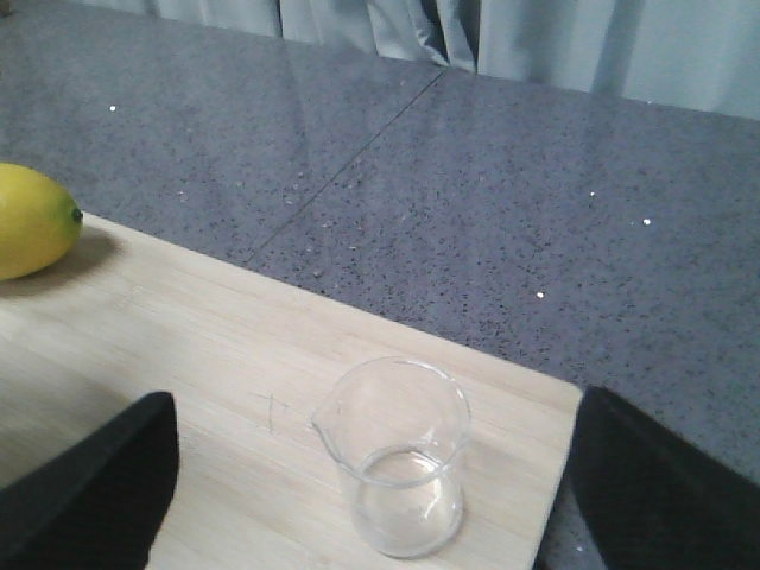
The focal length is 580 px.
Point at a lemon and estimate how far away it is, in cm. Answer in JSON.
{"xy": [40, 216], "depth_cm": 31.2}
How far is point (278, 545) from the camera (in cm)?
21.9
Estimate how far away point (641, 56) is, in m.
0.486
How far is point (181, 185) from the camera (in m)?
0.437
